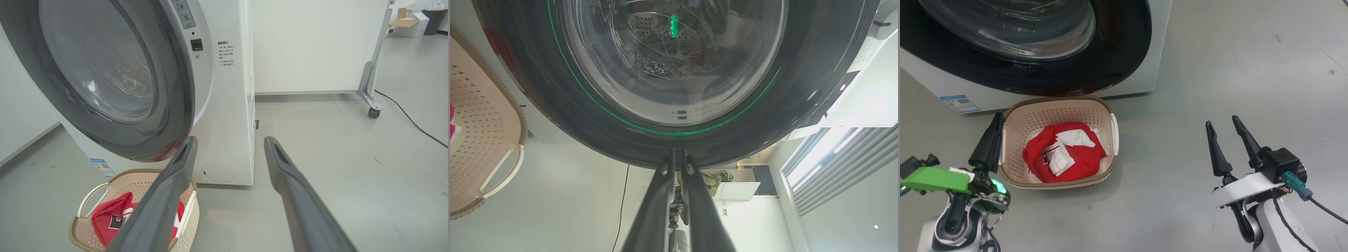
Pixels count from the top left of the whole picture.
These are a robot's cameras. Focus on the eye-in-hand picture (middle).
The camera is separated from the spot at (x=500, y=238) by 416 millimetres.
